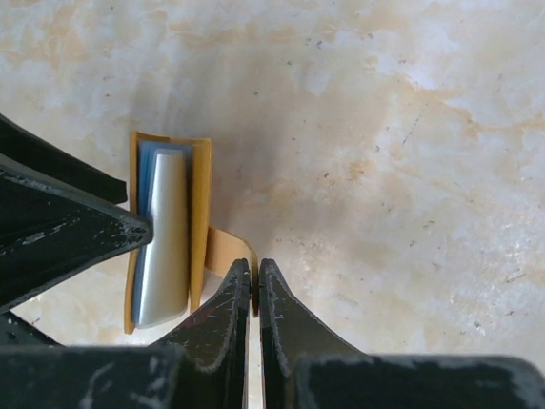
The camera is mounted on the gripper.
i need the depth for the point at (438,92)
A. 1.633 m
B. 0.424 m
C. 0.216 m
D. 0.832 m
C
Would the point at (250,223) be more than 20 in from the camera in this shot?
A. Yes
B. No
B
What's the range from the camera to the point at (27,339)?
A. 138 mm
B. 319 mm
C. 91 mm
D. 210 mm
B
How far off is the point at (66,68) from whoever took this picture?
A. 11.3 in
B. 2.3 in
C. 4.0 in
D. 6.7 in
A
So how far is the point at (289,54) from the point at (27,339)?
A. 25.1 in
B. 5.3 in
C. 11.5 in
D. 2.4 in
C
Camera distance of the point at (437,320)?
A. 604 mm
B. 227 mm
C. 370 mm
B
